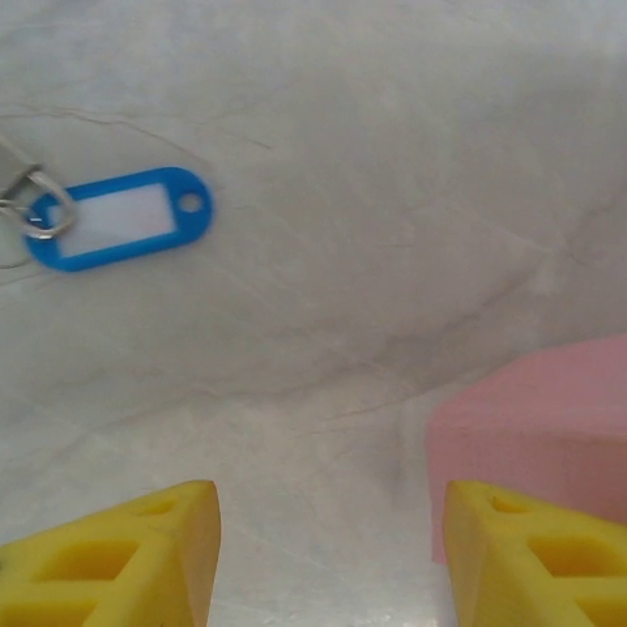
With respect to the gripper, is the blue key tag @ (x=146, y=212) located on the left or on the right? left
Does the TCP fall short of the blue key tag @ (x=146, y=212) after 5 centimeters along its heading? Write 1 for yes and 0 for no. 1
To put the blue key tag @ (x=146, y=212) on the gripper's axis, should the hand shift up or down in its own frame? up
